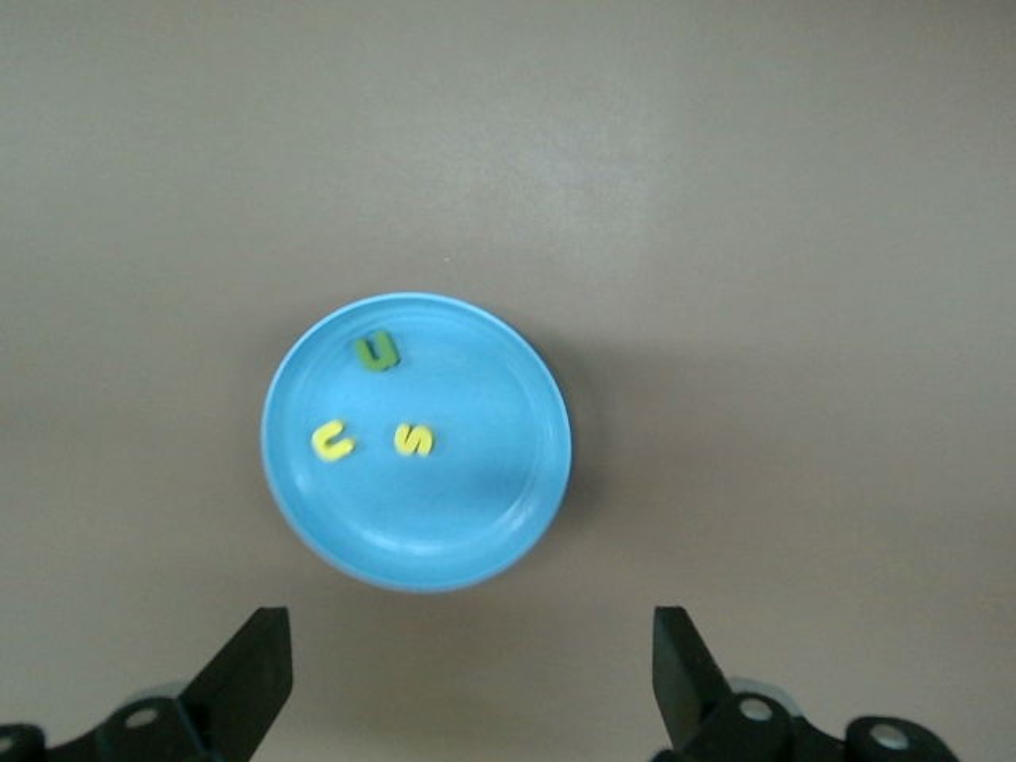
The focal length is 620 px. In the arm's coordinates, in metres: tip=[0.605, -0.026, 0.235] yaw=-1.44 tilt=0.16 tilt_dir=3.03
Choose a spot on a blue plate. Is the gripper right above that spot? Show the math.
Blue plate: at (478, 515)
Going straight down, the gripper lands at: (511, 393)
Gap right in the image ≈ -0.023 m
Gap up in the image ≈ -0.084 m
Image right, in the arm's axes = (cos(yaw), sin(yaw)) = (cos(-1.44), sin(-1.44)) = (0.130, -0.991)
Image up, in the arm's axes = (-sin(yaw), cos(yaw)) = (0.991, 0.130)
Move = gap right × image right + gap up × image up = -0.023 × (0.130, -0.991) + (-0.084) × (0.991, 0.130) = (-0.086, 0.012) m
Target = tip + move = (0.605, -0.026) + (-0.086, 0.012) = (0.519, -0.014) m
Length of the move = √((-0.086)² + 0.012²) = 0.087 m
Lined up (within 0.02 m)? 0.087 ≥ 0.02, so no
